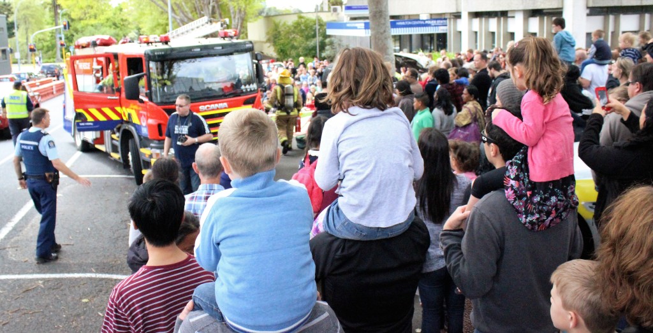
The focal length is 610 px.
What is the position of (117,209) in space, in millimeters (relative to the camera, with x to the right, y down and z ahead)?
(-3280, 671, 9594)

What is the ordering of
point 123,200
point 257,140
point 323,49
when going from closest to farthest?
1. point 257,140
2. point 123,200
3. point 323,49

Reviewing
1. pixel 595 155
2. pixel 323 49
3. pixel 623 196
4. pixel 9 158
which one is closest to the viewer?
pixel 623 196

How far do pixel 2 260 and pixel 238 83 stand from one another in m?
4.96

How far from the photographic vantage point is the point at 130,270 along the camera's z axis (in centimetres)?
675

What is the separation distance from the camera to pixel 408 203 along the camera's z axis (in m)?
3.00

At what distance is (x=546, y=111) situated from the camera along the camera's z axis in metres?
3.00

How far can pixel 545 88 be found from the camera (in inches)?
118

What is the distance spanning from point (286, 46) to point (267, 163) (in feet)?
149

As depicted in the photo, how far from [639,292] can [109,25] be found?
74486mm

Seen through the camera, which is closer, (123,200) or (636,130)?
(636,130)

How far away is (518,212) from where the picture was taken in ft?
9.36

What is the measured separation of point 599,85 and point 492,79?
1.69 metres

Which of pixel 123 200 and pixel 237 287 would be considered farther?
pixel 123 200

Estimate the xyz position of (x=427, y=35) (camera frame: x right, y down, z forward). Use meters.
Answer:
(6.85, -8.90, 41.38)

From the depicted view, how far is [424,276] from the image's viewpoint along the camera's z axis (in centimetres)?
383

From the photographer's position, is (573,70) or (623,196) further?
(573,70)

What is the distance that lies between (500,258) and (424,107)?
16.4ft

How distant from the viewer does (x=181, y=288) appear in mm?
2945

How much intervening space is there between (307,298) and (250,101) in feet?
28.8

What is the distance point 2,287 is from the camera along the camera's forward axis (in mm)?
6531

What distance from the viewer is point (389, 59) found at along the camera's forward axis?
36.9 feet

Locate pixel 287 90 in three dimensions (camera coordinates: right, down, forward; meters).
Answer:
(-0.83, -1.62, 13.06)
